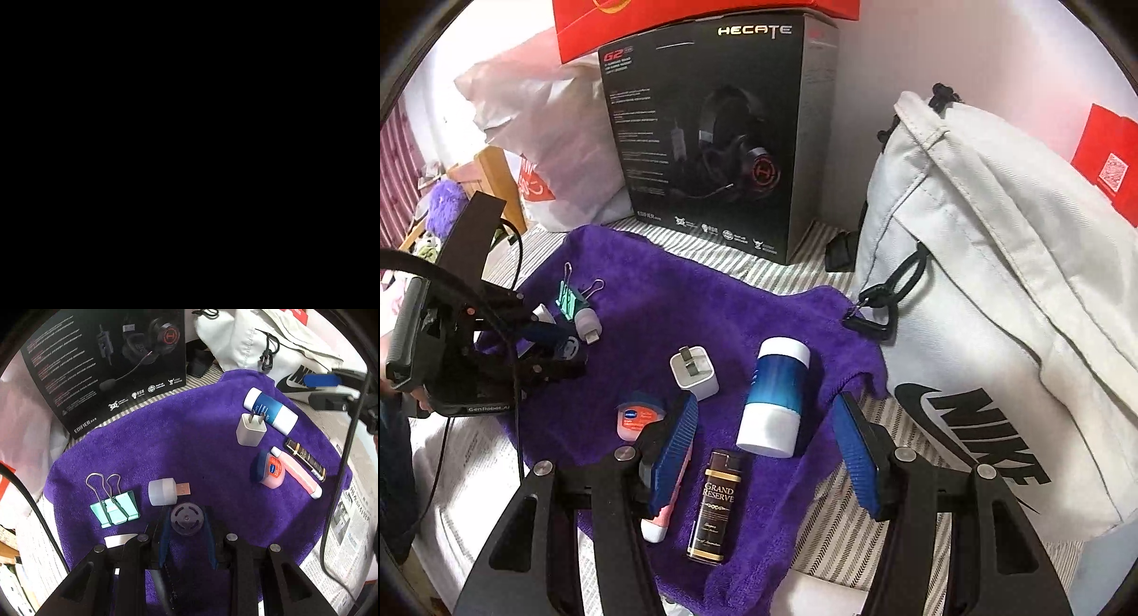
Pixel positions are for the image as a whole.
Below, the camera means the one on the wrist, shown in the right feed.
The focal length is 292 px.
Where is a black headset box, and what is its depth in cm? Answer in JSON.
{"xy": [711, 141], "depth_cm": 20.9}
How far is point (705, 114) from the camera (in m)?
0.19
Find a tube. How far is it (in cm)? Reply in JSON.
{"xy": [774, 398], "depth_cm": 17.0}
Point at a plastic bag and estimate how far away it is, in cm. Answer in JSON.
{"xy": [545, 141], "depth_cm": 19.2}
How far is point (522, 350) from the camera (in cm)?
20.8
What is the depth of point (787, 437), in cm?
16.0
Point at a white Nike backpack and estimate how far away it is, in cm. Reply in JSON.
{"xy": [996, 284], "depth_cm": 11.3}
